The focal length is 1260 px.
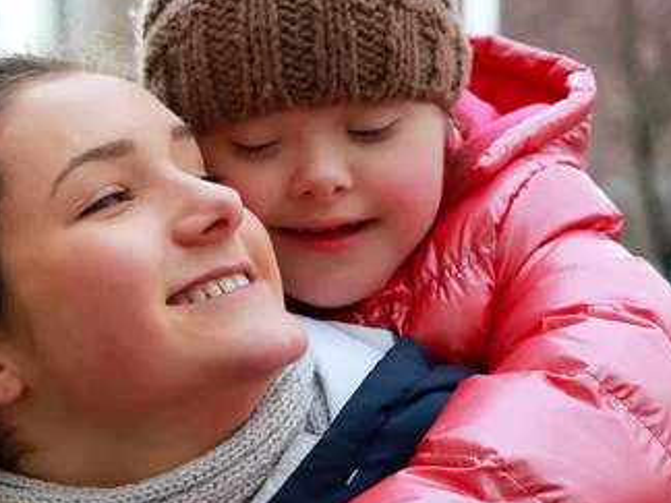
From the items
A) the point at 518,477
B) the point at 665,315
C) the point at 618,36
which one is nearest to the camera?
the point at 518,477

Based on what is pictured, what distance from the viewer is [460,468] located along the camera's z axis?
1.48 meters

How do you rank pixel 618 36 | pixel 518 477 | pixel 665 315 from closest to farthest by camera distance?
pixel 518 477
pixel 665 315
pixel 618 36

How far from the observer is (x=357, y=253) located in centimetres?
198

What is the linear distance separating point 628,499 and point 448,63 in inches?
33.6

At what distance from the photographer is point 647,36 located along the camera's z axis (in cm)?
1834

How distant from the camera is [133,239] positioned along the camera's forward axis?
155 centimetres

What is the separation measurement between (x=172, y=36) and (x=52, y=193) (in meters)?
0.48

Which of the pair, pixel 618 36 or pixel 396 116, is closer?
pixel 396 116

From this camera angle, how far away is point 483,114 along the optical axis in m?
2.30

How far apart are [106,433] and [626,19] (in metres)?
17.2

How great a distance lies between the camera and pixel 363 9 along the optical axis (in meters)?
1.94

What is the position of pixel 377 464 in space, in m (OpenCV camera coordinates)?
(0.05, 0.28, 1.64)

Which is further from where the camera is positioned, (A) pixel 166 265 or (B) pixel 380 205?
(B) pixel 380 205

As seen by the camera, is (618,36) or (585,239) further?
(618,36)

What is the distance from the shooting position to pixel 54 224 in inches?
62.7

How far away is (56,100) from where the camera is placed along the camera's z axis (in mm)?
1681

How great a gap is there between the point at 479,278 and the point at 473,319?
0.07 meters

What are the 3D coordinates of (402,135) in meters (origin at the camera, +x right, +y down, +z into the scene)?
(0.11, -0.18, 2.02)

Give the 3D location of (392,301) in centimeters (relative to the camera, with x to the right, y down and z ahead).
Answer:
(9, 8, 201)

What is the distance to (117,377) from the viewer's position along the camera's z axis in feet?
5.08

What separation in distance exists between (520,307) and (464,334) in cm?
14

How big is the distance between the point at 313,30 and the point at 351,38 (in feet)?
0.19
